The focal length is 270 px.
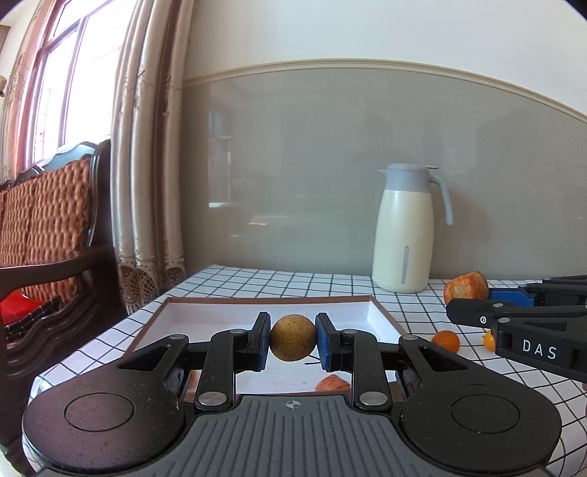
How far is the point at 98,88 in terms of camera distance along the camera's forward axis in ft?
2.93

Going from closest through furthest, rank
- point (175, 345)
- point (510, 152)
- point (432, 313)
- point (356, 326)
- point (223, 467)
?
point (223, 467), point (175, 345), point (356, 326), point (432, 313), point (510, 152)

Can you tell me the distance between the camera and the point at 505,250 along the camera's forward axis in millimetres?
601

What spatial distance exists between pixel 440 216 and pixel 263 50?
67.0cm

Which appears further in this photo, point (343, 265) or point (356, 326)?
point (343, 265)

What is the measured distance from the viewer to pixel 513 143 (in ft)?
1.75

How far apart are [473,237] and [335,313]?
0.47 m

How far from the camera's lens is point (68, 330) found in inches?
21.40

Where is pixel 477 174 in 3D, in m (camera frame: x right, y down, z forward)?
(0.481, -0.208, 0.582)

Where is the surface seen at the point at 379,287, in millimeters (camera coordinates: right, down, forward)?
(192, 77, 592)

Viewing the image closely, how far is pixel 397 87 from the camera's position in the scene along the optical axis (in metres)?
0.58

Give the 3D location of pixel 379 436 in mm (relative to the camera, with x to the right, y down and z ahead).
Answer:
(18, 39, 47)

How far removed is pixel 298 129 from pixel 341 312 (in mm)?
474

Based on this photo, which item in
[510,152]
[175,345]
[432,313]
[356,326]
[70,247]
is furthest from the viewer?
[70,247]

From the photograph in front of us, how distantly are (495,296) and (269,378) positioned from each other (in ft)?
0.83

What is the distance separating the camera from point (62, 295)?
641 millimetres

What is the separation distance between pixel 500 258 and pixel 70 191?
4.354 feet

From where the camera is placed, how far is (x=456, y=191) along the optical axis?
0.60 metres

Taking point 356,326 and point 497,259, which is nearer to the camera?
point 356,326

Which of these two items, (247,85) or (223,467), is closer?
(223,467)

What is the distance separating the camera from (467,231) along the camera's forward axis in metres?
0.62

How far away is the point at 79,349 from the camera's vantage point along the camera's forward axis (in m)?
0.29

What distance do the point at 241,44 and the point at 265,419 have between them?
0.89m
